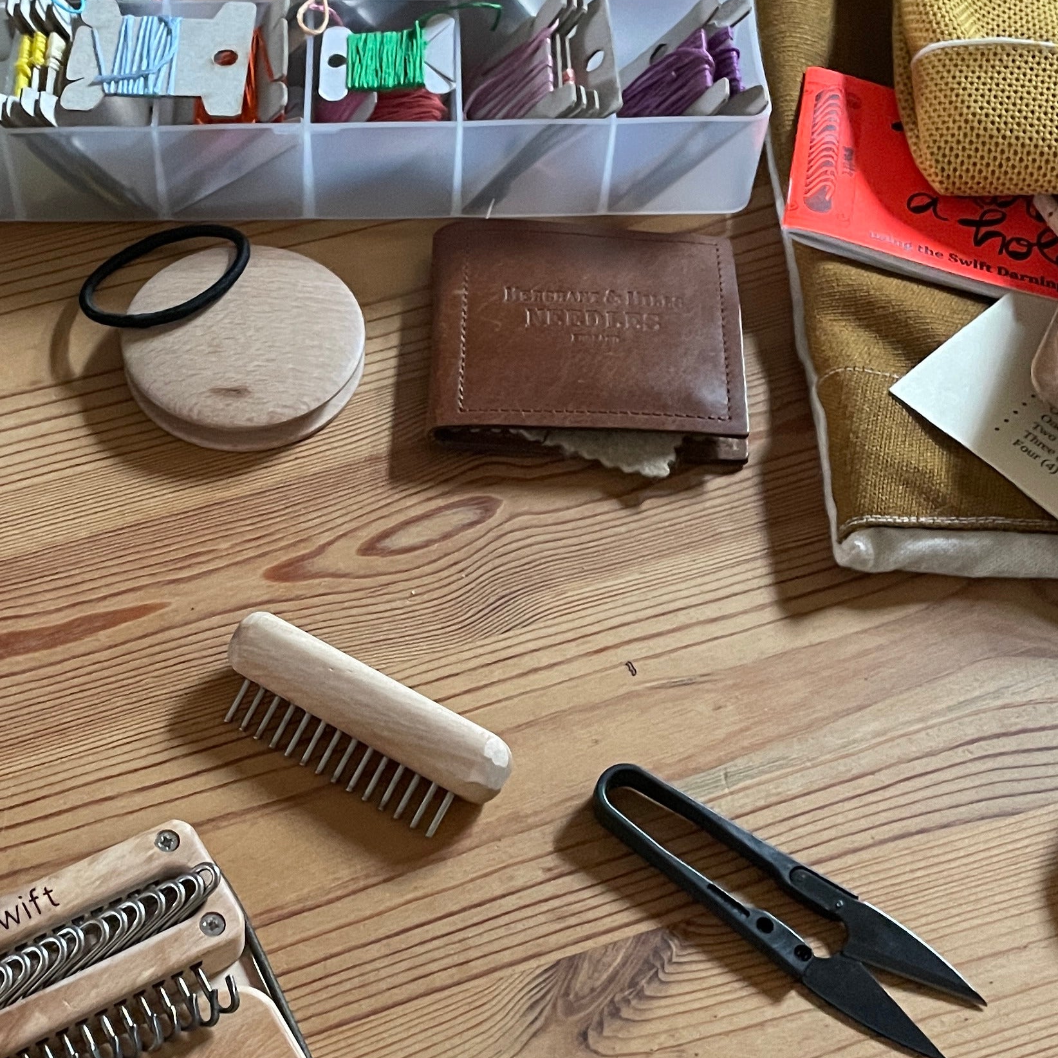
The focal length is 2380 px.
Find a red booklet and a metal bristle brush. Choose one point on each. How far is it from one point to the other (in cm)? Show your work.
Red booklet: pixel (902, 206), depth ≈ 68.3 cm
Metal bristle brush: pixel (360, 726), depth ≈ 60.9 cm
Difference in the image plane ≈ 21.5 cm
Depth difference = 68.3 − 60.9 = 7.4 cm
Total distance = √(difference in the image plane² + depth difference²) = √(21.5² + 7.4²) = 22.7 cm
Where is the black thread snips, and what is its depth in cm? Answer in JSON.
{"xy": [776, 934], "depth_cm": 59.4}
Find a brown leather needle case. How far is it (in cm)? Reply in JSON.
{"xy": [585, 340], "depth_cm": 66.1}
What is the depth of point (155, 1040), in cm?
55.4
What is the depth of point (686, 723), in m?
0.626
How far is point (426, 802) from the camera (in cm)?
61.1
